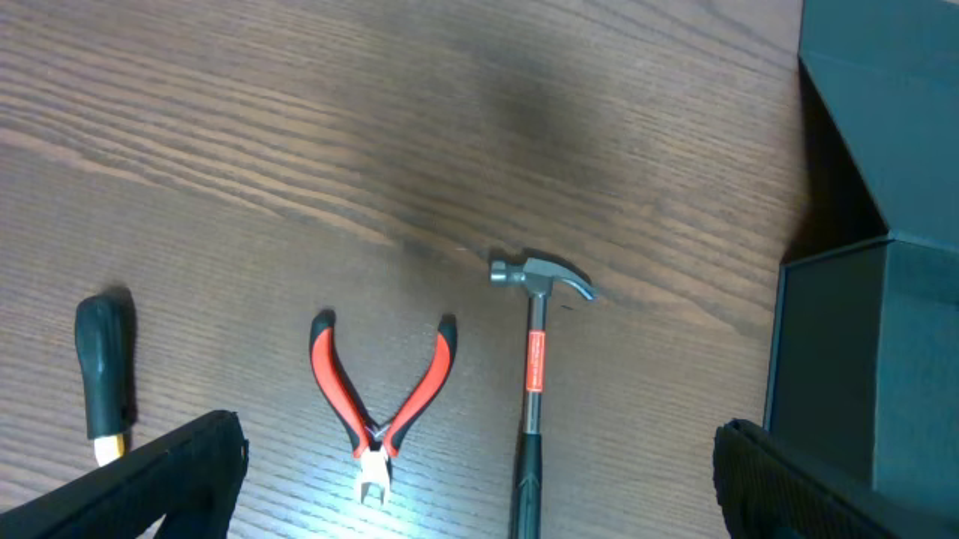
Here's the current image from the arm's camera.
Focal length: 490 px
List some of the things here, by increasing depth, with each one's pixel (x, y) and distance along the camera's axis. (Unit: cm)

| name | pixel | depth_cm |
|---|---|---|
| dark green box | [865, 360] | 24.2 |
| dark green screwdriver | [105, 322] | 26.3 |
| red pliers | [373, 443] | 27.5 |
| small hammer | [537, 276] | 29.4 |

